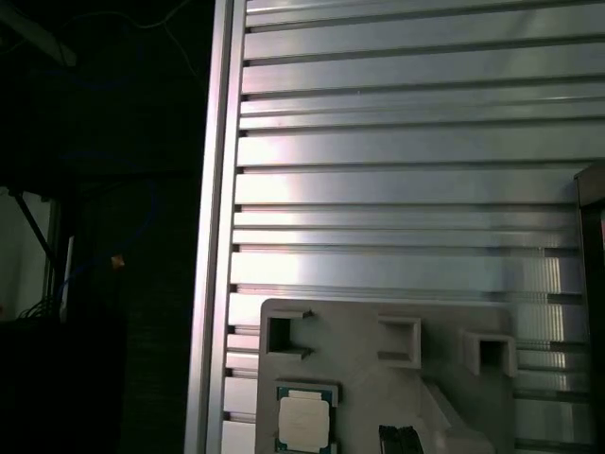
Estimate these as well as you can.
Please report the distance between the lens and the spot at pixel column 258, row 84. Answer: 355 millimeters.
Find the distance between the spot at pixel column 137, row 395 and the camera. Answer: 1264 millimeters.
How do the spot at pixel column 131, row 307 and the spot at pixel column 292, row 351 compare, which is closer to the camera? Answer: The spot at pixel column 292, row 351.
